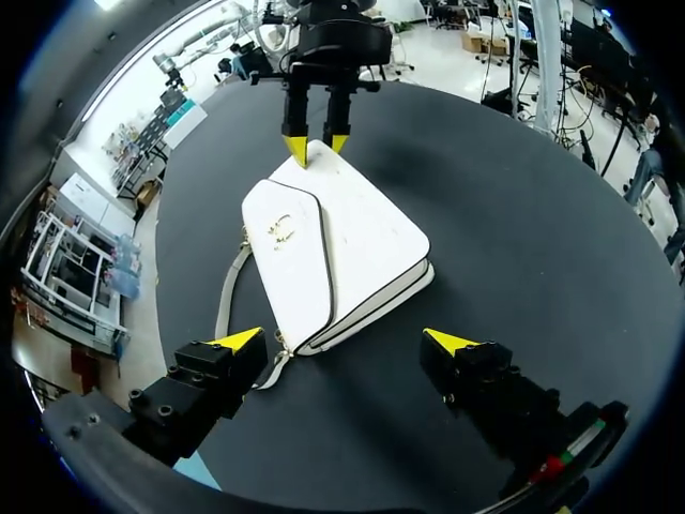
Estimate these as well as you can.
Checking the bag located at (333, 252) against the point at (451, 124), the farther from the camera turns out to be the point at (451, 124).
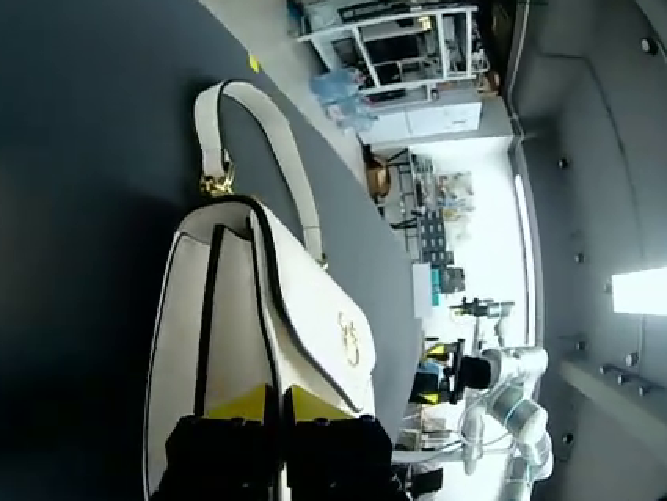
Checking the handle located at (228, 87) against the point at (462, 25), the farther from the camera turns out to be the point at (462, 25).
